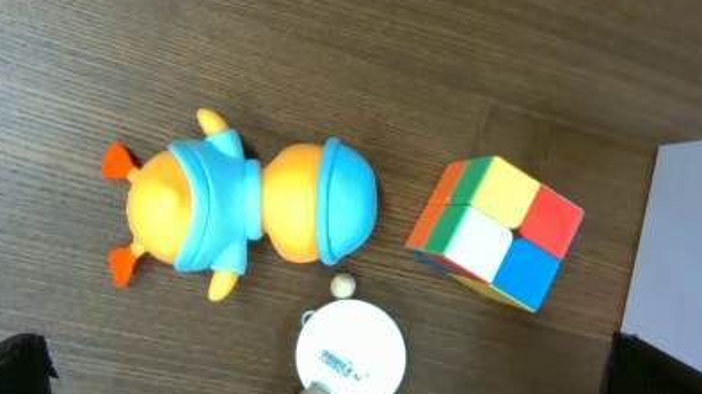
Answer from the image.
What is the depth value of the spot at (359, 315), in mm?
Around 268 millimetres

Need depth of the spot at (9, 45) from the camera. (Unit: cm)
Around 24.8 centimetres

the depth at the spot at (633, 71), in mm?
Around 323 millimetres

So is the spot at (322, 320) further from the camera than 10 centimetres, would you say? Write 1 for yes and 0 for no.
1

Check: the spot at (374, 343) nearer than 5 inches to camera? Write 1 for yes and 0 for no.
0

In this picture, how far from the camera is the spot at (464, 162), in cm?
Around 27.8 centimetres

